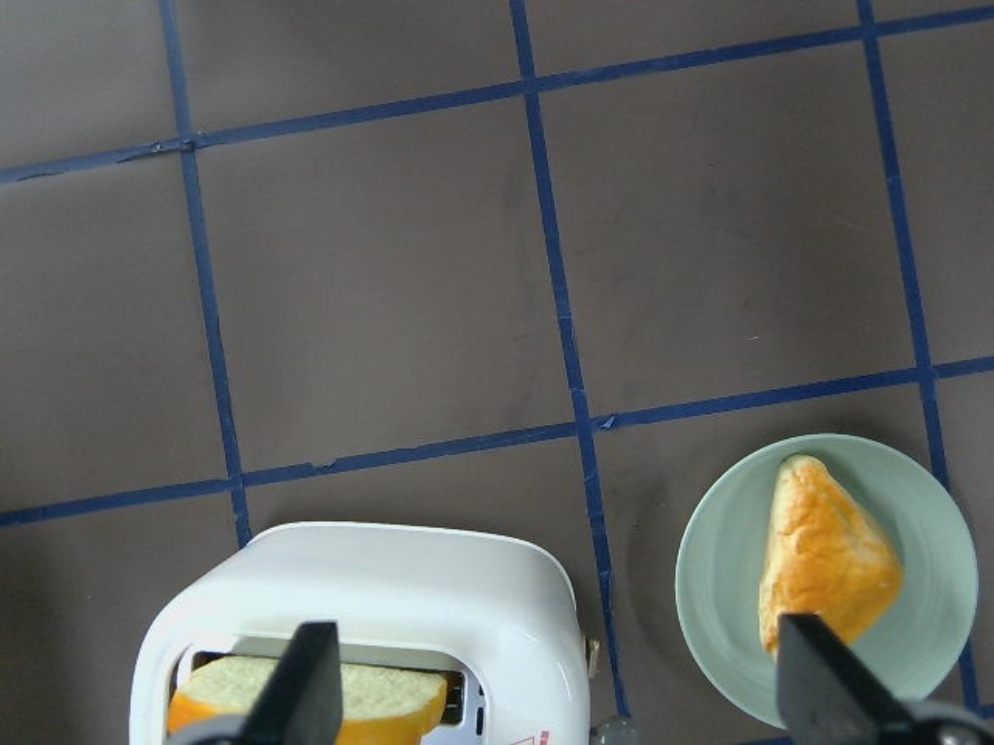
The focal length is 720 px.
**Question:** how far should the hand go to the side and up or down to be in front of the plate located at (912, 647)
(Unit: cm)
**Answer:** 27.0 centimetres right and 16.1 centimetres down should do it.

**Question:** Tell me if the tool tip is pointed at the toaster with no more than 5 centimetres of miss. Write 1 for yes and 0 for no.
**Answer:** 0

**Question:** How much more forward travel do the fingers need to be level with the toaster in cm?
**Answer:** Estimated 18.6 centimetres.

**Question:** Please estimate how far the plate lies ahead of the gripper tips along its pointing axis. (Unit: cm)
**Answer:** That'd be 31.7 centimetres.

